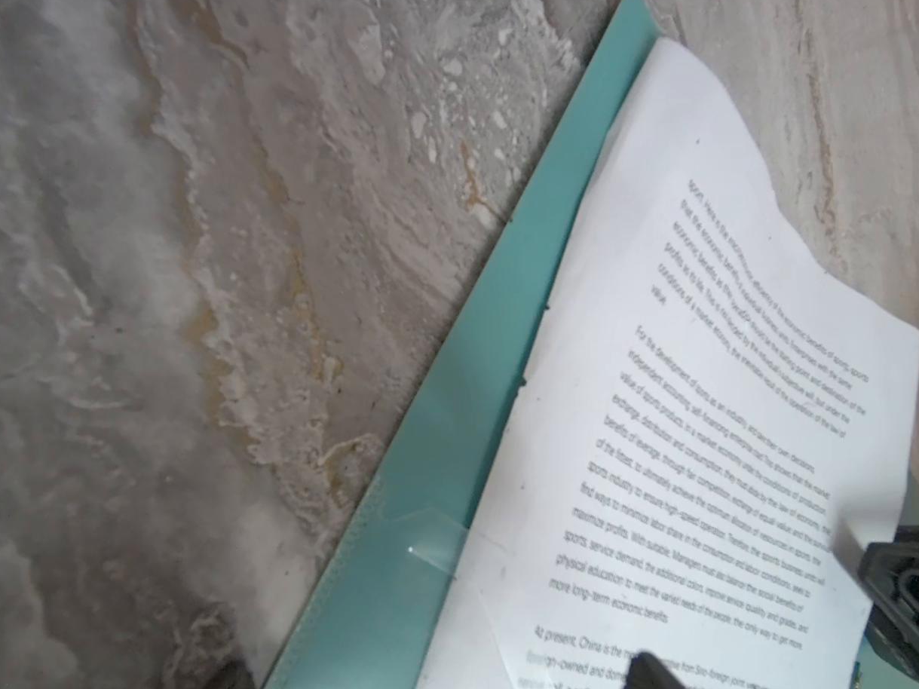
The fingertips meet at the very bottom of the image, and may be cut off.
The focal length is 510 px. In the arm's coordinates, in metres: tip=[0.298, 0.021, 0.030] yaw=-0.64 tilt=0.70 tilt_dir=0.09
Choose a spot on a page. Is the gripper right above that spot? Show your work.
Page: at (706, 443)
Where the gripper would land: (381, 638)
Gap right in the image ≈ 0.119 m
Gap up in the image ≈ 0.033 m
Image right, in the arm's axes = (cos(yaw), sin(yaw)) = (cos(-0.64), sin(-0.64)) = (0.802, -0.597)
Image up, in the arm's axes = (-sin(yaw), cos(yaw)) = (0.597, 0.802)
Move = gap right × image right + gap up × image up = 0.119 × (0.802, -0.597) + 0.033 × (0.597, 0.802) = (0.115, -0.045) m
Target = tip + move = (0.298, 0.021) + (0.115, -0.045) = (0.413, -0.024) m
Length of the move = √(0.115² + (-0.045)²) = 0.123 m
Lined up (within 0.02 m)? 0.123 ≥ 0.02, so no
